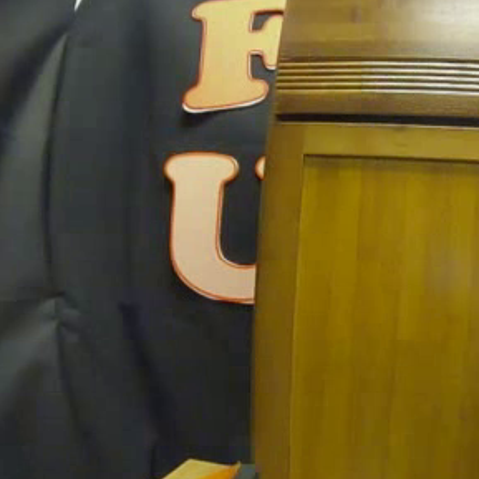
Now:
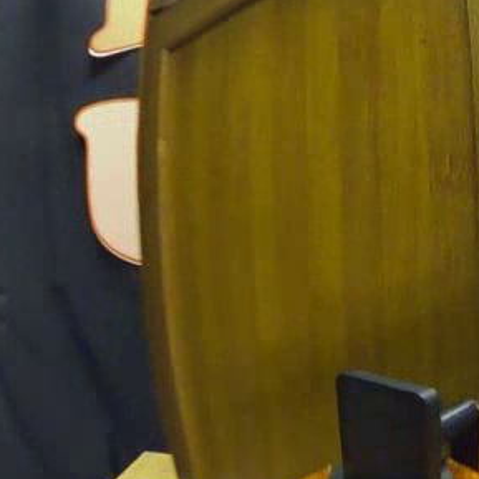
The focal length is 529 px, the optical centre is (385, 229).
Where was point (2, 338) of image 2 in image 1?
[72, 346]
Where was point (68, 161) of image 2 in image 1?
[154, 200]
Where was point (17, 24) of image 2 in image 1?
[113, 67]
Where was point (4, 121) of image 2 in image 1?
[96, 156]
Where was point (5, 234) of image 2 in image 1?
[88, 255]
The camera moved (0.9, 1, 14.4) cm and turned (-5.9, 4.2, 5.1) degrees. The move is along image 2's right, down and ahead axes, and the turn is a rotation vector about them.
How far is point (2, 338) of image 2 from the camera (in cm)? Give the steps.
In image 1: (72, 346)
Lens distortion: too large to triangulate
Depth by eye ≈ 74.9 cm
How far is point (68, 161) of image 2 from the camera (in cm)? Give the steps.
In image 1: (154, 200)
Lens distortion: too large to triangulate
Depth by eye ≈ 80.7 cm
